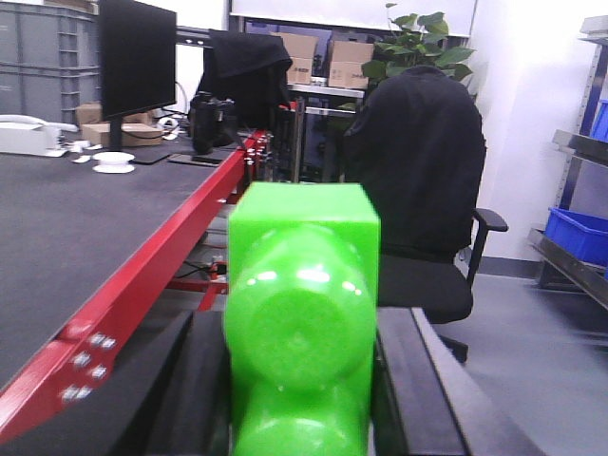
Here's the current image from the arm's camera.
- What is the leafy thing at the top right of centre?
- A green plant
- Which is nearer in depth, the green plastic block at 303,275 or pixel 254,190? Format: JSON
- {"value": "green plastic block at 303,275"}
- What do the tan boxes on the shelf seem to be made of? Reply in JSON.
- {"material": "cardboard"}
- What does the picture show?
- A bright green object is held up close to the camera in a workspace with a red-edged dark table, a black office chair, a monitor and shelves of boxes.
